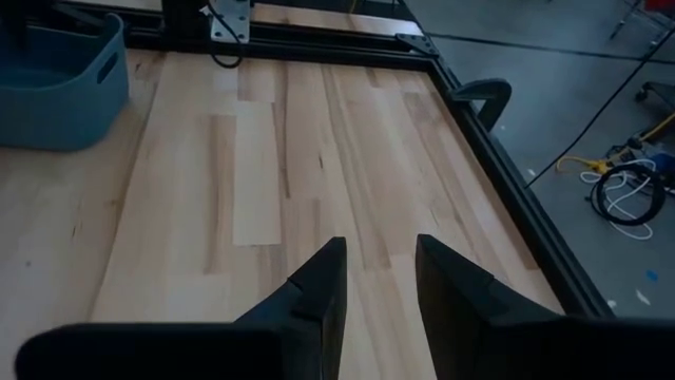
Q: Depth-wise, how much farther is the spot at (564, 120) than the spot at (357, 143)? Tell me briefly.
A: by 1.783 m
Q: Does the spot at (358, 353) or the spot at (501, 326) sit farther from the camera? Tell me briefly.
A: The spot at (358, 353) is further.
Q: From where this photo was taken, how far away is the spot at (645, 27)? Tell me briefly.
A: It's 3.520 m away.
Q: what depth is the spot at (383, 263) at
Tell me briefly.
A: It's about 0.310 m away.
